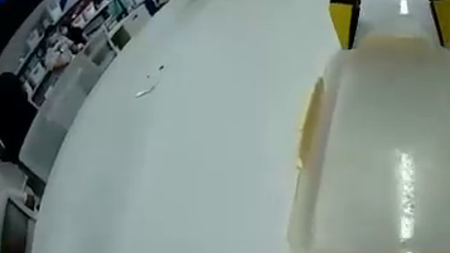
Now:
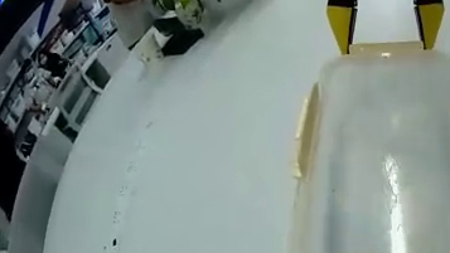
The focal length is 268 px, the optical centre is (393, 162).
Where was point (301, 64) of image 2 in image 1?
out of view
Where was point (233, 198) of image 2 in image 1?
[287, 9]
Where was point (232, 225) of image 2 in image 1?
[284, 18]
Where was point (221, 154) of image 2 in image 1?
out of view
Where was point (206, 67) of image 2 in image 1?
out of view
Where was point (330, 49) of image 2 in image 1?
out of view
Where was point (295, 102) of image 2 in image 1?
out of view
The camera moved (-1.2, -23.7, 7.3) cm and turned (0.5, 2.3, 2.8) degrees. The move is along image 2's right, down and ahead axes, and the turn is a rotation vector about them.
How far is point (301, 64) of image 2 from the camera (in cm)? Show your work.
Same point in image 1: out of view, so can't triangulate
Estimated depth: about 32.4 cm
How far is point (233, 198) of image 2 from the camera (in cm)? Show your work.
Same point in image 1: (287, 9)
Lens distortion: too large to triangulate
Estimated depth: about 22.8 cm
